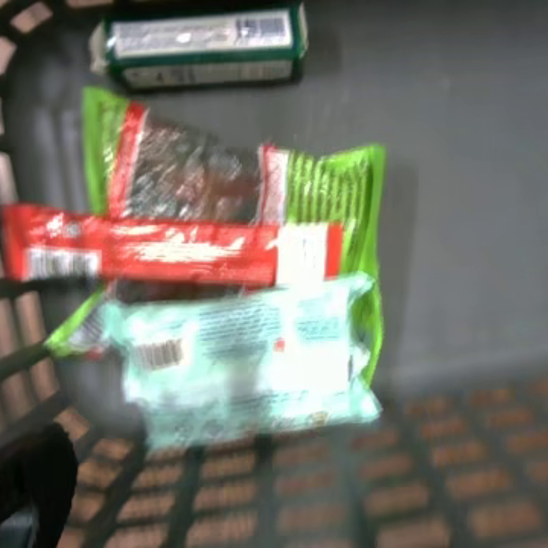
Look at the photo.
In a y-up frame laid over the photo, is the y component of the offset vector from the green packet at (245,364) toward the printed barcode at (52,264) positive or negative? Answer: positive
If a person looks straight into the lens, is the green packet at (245,364) on their right side relative to the printed barcode? Answer: no
Which direction in the picture, right or left, would the printed barcode travel if it were pushed directly away from the gripper? Answer: left
